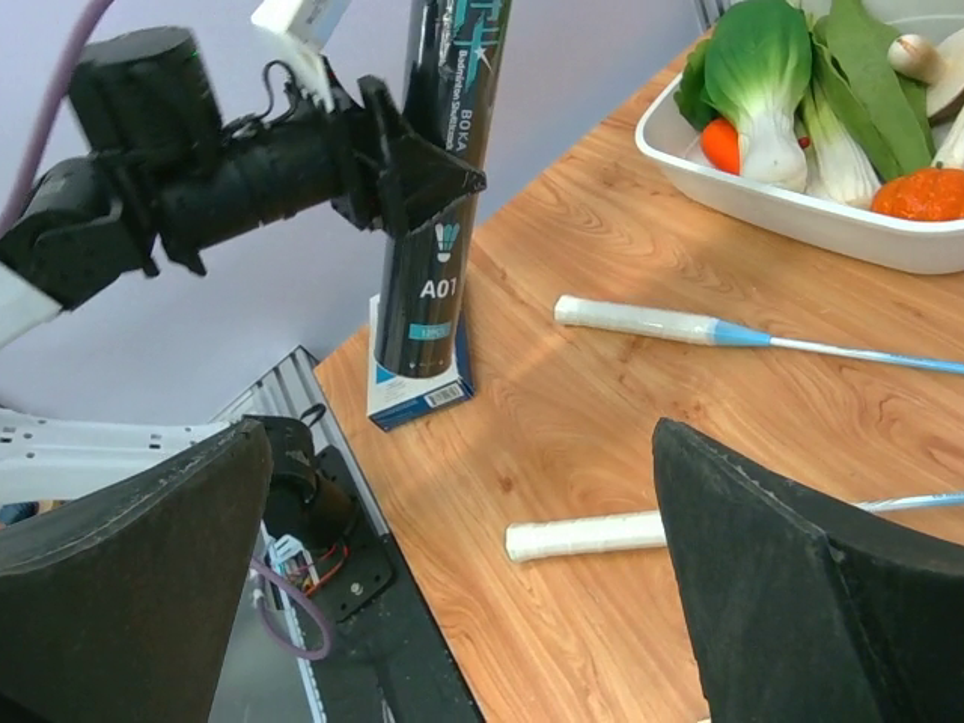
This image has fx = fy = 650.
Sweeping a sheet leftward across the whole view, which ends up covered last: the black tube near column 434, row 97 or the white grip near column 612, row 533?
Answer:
the black tube
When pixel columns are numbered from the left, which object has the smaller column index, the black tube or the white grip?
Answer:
the black tube
